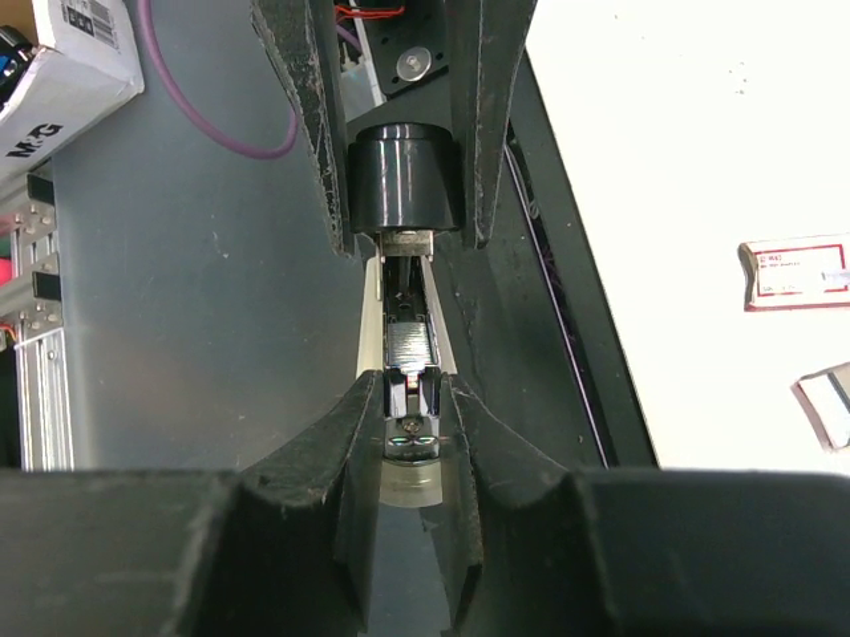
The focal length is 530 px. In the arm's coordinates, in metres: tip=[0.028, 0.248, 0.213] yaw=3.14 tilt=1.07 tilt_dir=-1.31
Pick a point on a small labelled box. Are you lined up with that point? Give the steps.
Small labelled box: pixel (792, 272)
Going straight down, the gripper lands at: (554, 388)
Gap right in the image ≈ 0.136 m
Gap up in the image ≈ 0.063 m
Image right, in the arm's axes = (cos(yaw), sin(yaw)) = (cos(3.14), sin(3.14)) = (-1.000, 0.002)
Image up, in the arm's axes = (-sin(yaw), cos(yaw)) = (-0.002, -1.000)
Move = gap right * image right + gap up * image up = 0.136 * (-1.000, 0.002) + 0.063 * (-0.002, -1.000) = (-0.136, -0.063) m
Goal = tip + move = (0.028, 0.248) + (-0.136, -0.063) = (-0.108, 0.185) m
Length of the move = sqrt((-0.136)^2 + (-0.063)^2) = 0.150 m
Lined up (within 0.02 m)? 0.150 >= 0.02, so no
